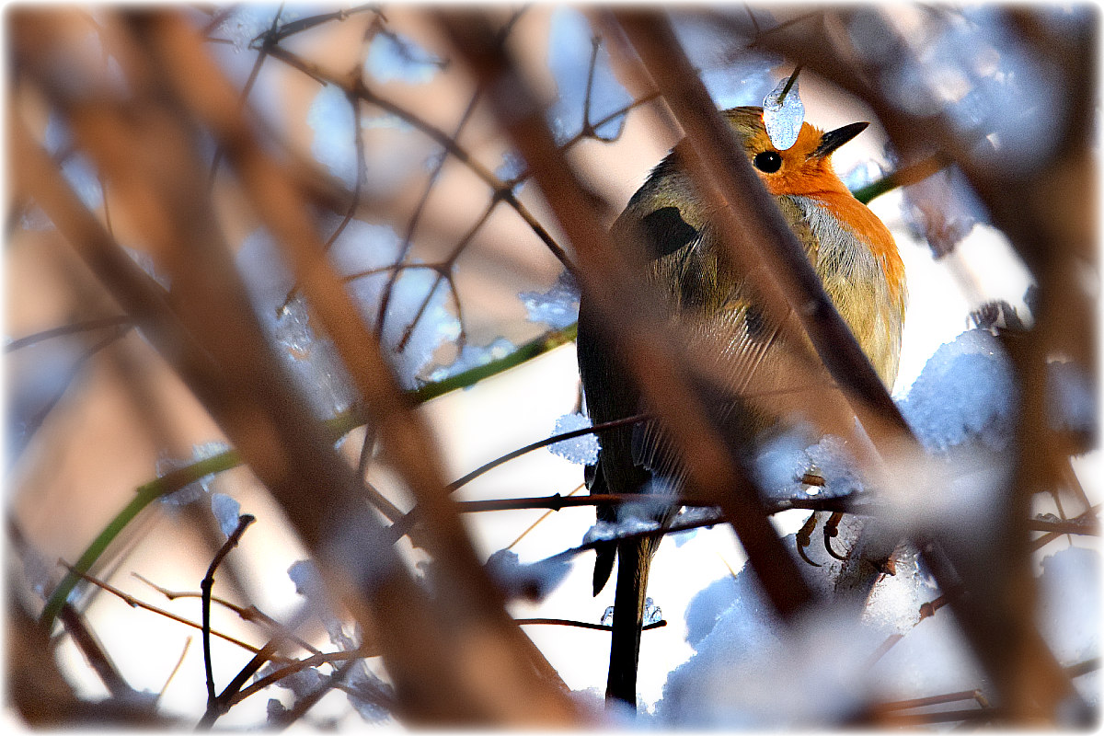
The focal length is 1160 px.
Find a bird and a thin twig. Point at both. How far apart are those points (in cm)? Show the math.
Bird: at (722, 331), depth ≈ 27.5 cm
Thin twig: at (148, 606), depth ≈ 22.6 cm
Gap in the image plane ≈ 13.1 cm
Depth gap = 27.5 − 22.6 = 4.9 cm
Straight-line distance = √(gap in the image plane² + depth gap²) = √(13.1² + 4.9²) = 14.0 cm
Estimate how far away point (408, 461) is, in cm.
13.2
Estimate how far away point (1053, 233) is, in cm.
14.5
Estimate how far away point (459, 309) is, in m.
0.251
